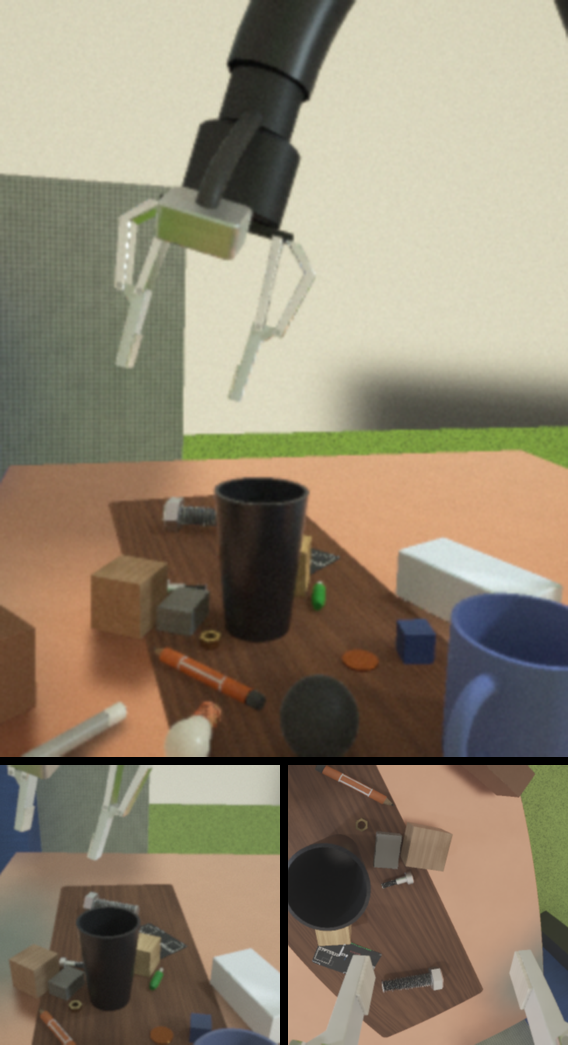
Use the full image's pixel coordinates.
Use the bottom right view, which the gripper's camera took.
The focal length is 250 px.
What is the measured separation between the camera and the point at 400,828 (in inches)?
10.43

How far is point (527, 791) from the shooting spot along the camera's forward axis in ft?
3.712

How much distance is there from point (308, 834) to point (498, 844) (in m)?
0.232

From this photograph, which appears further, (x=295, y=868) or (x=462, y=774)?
(x=462, y=774)

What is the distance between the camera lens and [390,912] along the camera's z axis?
0.307 meters

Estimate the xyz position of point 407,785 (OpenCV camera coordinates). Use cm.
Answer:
(-2.3, -13.0, 24.6)

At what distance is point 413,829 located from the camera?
23.2 cm

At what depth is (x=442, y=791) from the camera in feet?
0.847

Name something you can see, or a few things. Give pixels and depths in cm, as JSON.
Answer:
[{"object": "bolt", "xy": [400, 880], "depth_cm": 28.0}, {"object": "cup", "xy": [326, 884], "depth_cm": 23.8}, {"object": "card", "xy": [342, 956], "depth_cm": 31.6}, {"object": "block", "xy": [425, 846], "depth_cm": 24.0}, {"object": "pen", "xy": [353, 784], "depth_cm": 22.3}, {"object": "nut", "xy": [361, 829], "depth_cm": 24.8}]

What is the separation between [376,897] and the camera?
294 millimetres

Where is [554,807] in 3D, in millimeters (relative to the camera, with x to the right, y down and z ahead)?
(722, -557, 1207)

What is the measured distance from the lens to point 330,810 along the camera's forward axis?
0.778ft

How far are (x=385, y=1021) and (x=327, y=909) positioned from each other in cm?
27.8

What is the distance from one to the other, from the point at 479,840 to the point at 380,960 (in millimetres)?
209

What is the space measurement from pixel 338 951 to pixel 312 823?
16.7cm

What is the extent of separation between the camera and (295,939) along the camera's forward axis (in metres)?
0.289
